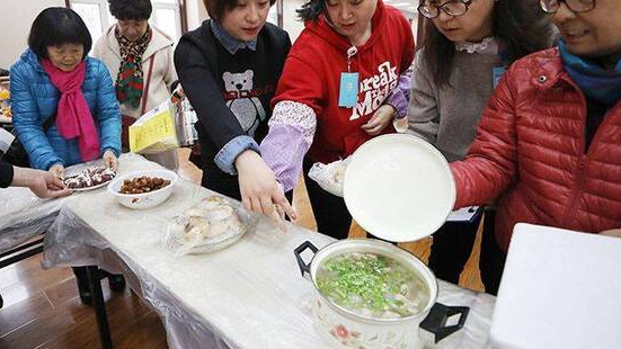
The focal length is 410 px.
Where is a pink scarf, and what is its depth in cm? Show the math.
Position in the image: (74, 109)
Opposite edges: (49, 60), (91, 160)
Size in the image = sqrt((91 - 49)^2 + (160 - 60)^2) = 108 px
Actual size: about 46.3 cm
Distance = focal length * actual size / size in the image = 410 * 46.3 / 108 = 175.8 cm
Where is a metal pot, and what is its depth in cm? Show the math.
Position in the image: (186, 123)
Opposite edges: (184, 97), (188, 145)
Size in the image = sqrt((188 - 184)^2 + (145 - 97)^2) = 48 px
Actual size: about 20.9 cm
Distance = focal length * actual size / size in the image = 410 * 20.9 / 48 = 178.5 cm
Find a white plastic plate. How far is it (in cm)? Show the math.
Position in the image: (399, 188)
Opposite edges: (349, 164), (450, 212)
Size in the image = sqrt((450 - 349)^2 + (212 - 164)^2) = 112 px
Actual size: about 23.6 cm
Distance = focal length * actual size / size in the image = 410 * 23.6 / 112 = 86.4 cm
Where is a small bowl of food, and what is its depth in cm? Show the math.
Position in the image: (143, 188)
Opposite edges: (111, 193), (175, 182)
Size in the image = sqrt((175 - 111)^2 + (193 - 182)^2) = 65 px
Actual size: about 21.3 cm
Distance = focal length * actual size / size in the image = 410 * 21.3 / 65 = 134.4 cm
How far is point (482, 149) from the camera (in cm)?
101.9
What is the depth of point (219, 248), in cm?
103.3
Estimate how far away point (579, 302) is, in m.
0.561
